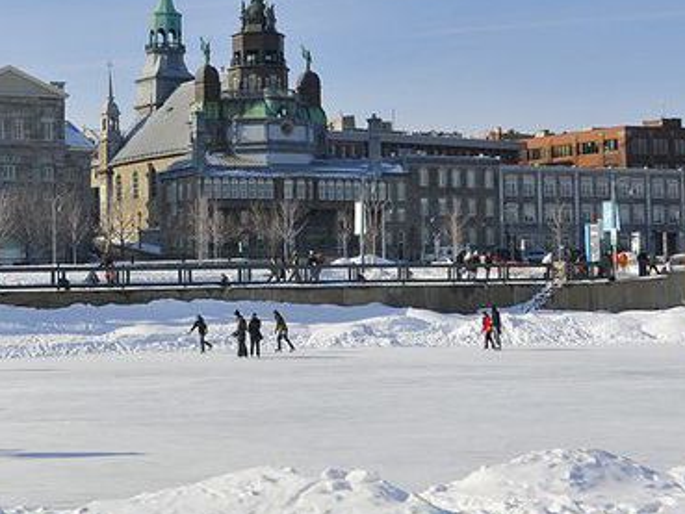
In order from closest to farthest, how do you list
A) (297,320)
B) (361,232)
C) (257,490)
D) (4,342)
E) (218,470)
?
(257,490) < (218,470) < (4,342) < (297,320) < (361,232)

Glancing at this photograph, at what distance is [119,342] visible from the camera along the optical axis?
146 ft

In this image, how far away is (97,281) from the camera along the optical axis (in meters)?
53.3

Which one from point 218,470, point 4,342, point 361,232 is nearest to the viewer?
point 218,470

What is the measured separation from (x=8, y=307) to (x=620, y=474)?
37.3 meters

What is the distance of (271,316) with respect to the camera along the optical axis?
52.0m

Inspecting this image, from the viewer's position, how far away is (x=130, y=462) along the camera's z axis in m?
18.2

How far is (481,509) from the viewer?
13893 mm

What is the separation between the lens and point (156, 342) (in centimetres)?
4522

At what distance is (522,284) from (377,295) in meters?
7.19

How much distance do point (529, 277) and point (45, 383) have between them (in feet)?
116

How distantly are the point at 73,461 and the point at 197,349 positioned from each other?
24.5m

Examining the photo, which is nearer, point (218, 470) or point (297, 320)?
point (218, 470)

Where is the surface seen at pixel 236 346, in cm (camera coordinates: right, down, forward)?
(-329, 276, 4445)

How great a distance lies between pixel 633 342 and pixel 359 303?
42.4 ft

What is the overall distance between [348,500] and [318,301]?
43170 millimetres

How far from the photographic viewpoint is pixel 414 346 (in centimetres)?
4524

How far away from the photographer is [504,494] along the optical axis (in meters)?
14.4

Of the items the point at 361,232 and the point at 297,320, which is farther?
the point at 361,232

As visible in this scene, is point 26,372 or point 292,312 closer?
point 26,372

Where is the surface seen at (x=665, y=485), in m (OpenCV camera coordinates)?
(3.30, 2.33, 15.10)

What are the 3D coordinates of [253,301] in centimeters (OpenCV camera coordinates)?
(-341, 170, 5466)

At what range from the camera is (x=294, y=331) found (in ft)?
156
